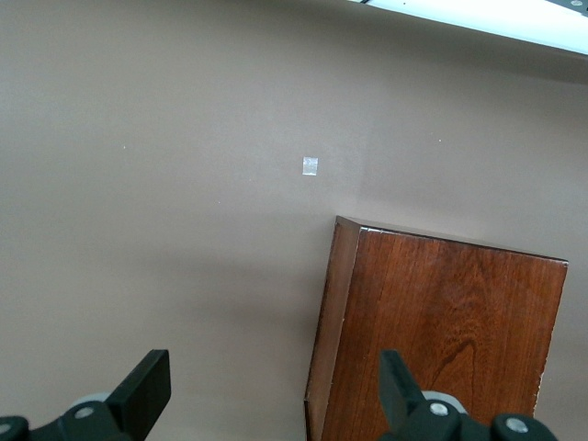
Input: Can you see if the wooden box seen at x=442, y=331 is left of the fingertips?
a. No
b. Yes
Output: a
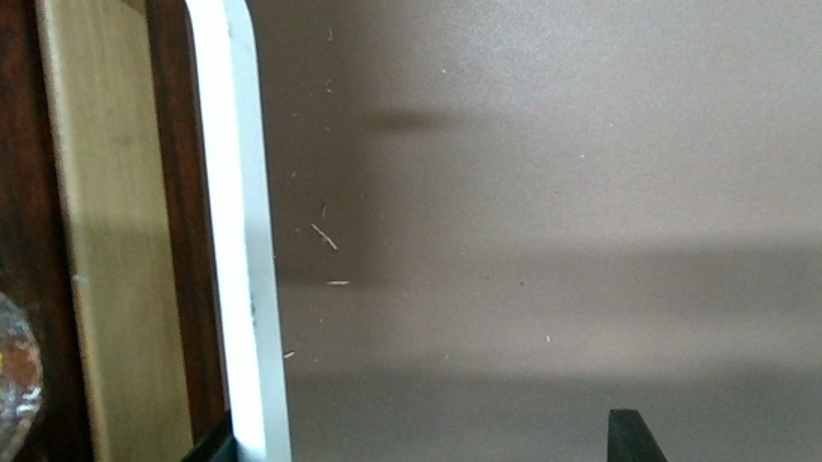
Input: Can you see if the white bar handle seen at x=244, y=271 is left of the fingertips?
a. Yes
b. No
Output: a
